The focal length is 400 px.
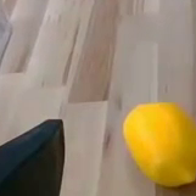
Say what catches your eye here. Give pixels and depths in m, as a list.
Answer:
- lemon [163,141]: 0.257 m

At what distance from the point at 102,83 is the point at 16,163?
281mm

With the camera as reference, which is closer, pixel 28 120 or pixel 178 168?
pixel 178 168

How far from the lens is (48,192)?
0.09m

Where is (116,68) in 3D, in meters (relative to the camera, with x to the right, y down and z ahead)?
(0.018, -0.027, 0.365)

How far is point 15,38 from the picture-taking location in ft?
1.42

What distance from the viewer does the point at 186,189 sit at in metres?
0.28

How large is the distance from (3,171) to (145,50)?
307 millimetres

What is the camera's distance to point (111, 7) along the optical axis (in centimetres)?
42.6

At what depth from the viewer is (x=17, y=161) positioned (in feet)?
0.26

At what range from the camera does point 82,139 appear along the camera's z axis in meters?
0.33

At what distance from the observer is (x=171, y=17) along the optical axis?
39.2 centimetres

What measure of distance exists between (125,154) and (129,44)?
0.12 meters

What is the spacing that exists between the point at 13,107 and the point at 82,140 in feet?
0.26

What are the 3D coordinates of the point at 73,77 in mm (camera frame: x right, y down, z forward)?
(-22, -20, 372)

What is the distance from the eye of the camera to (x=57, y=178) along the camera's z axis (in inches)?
3.99
